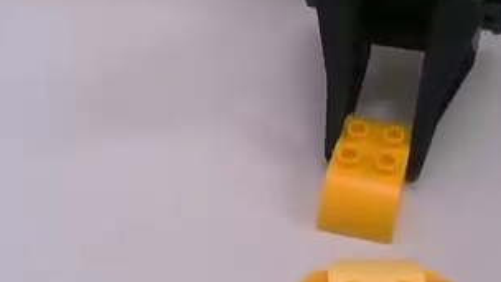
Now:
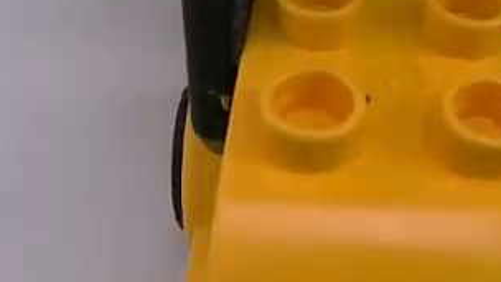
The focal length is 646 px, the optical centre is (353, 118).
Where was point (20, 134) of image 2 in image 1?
out of view
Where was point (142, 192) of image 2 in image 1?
out of view
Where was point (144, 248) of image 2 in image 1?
out of view
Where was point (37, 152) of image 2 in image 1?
out of view
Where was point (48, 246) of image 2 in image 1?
out of view
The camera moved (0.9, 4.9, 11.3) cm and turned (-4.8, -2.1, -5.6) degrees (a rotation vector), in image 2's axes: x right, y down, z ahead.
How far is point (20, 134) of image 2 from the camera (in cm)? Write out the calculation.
Match in image 1: out of view, so can't triangulate
Depth by eye ≈ 13.2 cm
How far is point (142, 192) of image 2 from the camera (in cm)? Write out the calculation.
Match in image 1: out of view, so can't triangulate
Depth by eye ≈ 12.5 cm
